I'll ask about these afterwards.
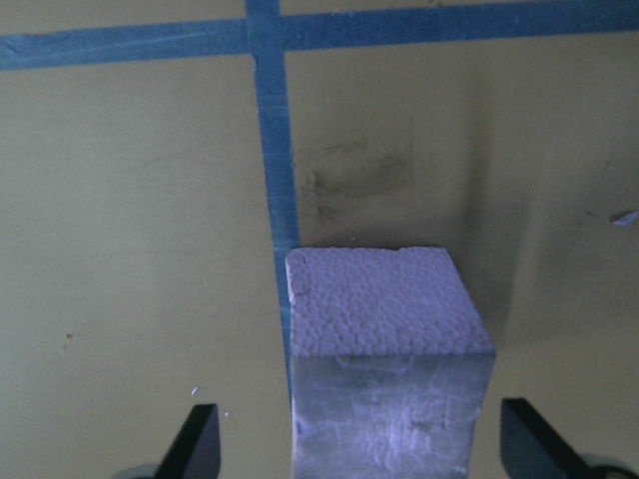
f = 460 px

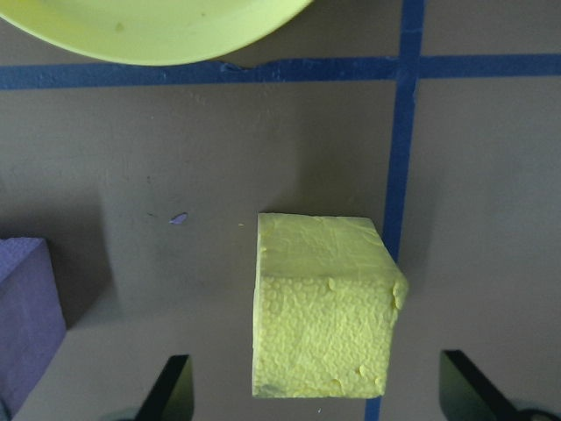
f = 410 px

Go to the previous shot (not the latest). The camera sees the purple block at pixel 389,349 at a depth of 0.13 metres.
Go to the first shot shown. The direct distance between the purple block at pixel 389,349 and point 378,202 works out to 0.06 metres.
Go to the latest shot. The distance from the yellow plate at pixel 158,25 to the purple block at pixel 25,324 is 0.15 metres.
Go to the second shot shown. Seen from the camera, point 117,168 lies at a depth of 0.19 metres.
